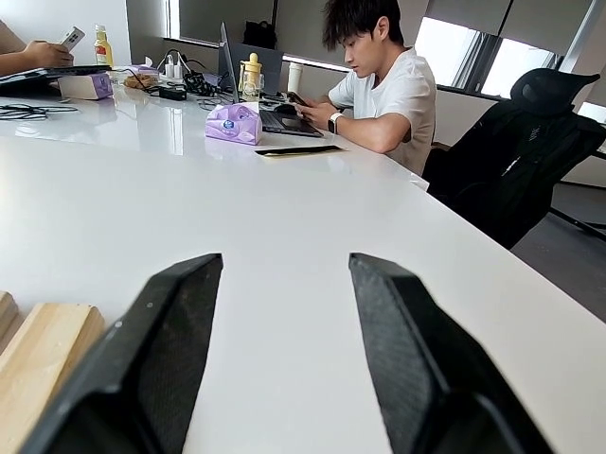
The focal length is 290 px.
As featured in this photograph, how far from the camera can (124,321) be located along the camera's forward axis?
0.202 ft

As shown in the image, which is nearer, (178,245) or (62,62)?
(178,245)

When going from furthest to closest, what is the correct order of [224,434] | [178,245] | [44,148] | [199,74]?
1. [199,74]
2. [44,148]
3. [178,245]
4. [224,434]

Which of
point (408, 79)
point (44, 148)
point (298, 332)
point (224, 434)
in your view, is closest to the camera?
point (224, 434)

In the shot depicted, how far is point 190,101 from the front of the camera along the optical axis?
38.89 inches

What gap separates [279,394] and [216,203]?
261mm

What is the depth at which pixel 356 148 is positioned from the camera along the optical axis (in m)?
0.807

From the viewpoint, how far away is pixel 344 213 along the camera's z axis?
1.321 feet

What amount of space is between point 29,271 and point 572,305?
0.494 meters

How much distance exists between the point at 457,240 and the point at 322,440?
0.323 m

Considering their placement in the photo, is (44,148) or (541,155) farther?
(541,155)

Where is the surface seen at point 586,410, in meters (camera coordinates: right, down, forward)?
(0.193, 0.111, 0.186)

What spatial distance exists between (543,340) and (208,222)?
335 millimetres

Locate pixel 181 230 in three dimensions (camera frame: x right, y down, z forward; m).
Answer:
(-0.121, -0.014, 0.304)

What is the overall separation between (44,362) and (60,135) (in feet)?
1.672

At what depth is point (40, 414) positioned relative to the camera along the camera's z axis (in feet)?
0.401

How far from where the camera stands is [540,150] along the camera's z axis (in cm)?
88.1

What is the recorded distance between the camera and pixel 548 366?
0.216 metres

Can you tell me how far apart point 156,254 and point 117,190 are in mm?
154

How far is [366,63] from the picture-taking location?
887 millimetres

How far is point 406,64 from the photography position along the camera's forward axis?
84.9 cm

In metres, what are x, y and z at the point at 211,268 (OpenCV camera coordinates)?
(-0.028, 0.008, 0.094)

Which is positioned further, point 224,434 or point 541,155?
point 541,155
